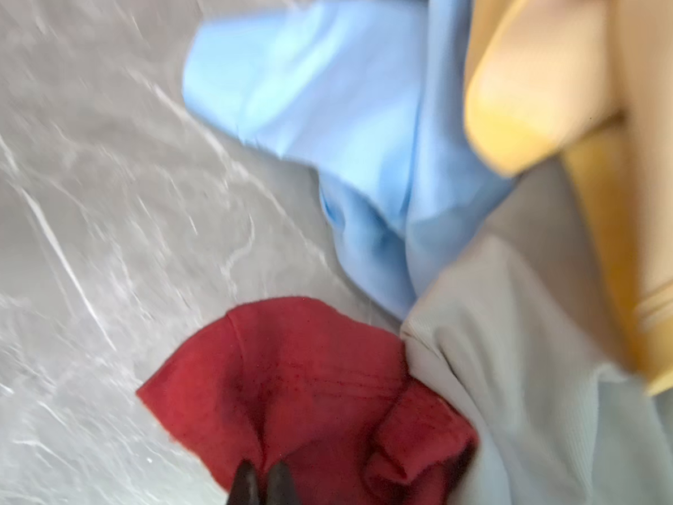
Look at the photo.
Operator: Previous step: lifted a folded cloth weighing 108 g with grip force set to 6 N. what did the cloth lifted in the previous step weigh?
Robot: It weighed 108 g.
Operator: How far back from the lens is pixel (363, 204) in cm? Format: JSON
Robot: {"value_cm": 21.9}
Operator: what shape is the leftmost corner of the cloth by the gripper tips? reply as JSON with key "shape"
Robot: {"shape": "pointed"}
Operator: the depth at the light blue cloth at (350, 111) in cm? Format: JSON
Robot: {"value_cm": 20.6}
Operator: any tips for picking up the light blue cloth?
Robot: Pinch a raised fold and lift slowly so it doesn't drag the neighbouring fabric along.
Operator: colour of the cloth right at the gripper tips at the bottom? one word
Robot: Red
